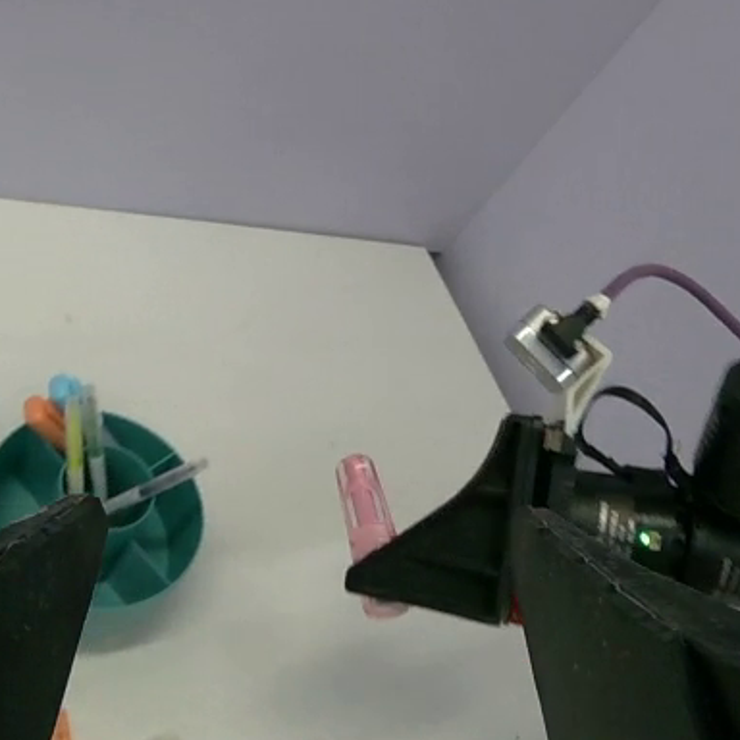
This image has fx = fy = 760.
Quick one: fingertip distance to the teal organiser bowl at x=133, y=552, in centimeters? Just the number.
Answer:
37.5
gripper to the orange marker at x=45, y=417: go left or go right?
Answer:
left
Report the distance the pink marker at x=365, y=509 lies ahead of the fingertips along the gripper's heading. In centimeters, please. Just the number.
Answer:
13.8
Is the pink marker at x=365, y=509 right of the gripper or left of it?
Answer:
right
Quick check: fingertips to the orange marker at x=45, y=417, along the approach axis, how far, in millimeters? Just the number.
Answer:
235
